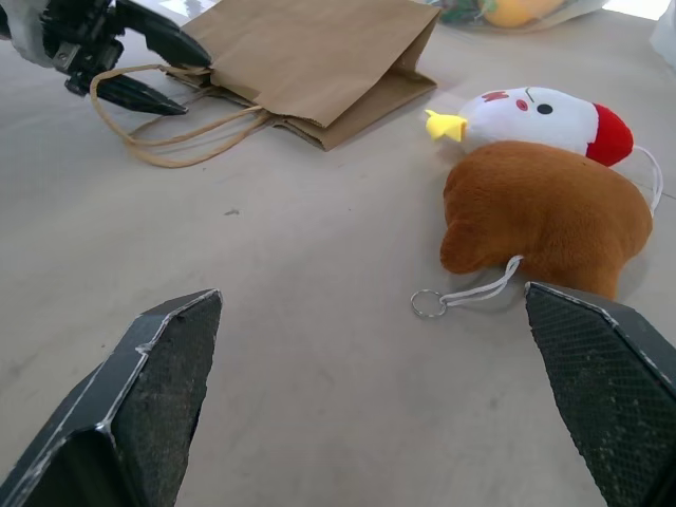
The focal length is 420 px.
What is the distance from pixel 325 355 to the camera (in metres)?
0.182

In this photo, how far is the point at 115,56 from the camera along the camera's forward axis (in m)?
0.313

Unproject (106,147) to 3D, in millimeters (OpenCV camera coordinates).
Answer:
(-165, -77, 301)

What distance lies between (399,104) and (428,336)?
216 millimetres

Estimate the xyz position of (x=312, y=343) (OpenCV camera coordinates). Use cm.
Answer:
(-0.9, 4.0, 18.6)

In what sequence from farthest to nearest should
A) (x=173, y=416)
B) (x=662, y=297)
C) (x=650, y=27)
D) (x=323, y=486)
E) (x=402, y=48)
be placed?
(x=650, y=27) > (x=402, y=48) > (x=662, y=297) > (x=323, y=486) > (x=173, y=416)

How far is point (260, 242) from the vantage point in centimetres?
23.1

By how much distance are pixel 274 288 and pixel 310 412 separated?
0.066 m

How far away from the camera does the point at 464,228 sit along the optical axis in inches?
7.66

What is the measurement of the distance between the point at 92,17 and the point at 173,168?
0.123 metres

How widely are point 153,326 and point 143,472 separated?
0.076 feet

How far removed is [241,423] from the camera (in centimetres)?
16.0

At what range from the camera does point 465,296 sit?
0.203 metres

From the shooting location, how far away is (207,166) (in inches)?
11.20

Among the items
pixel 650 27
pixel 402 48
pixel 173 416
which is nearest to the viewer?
pixel 173 416

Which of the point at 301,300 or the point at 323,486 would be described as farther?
the point at 301,300

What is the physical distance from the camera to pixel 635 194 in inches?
7.46

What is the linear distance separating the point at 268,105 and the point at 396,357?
0.753 feet

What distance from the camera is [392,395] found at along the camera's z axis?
0.168 meters

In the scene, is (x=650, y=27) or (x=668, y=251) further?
(x=650, y=27)

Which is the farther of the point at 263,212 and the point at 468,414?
the point at 263,212

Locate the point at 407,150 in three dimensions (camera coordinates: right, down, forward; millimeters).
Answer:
(53, -73, 297)

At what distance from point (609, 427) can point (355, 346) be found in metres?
0.121
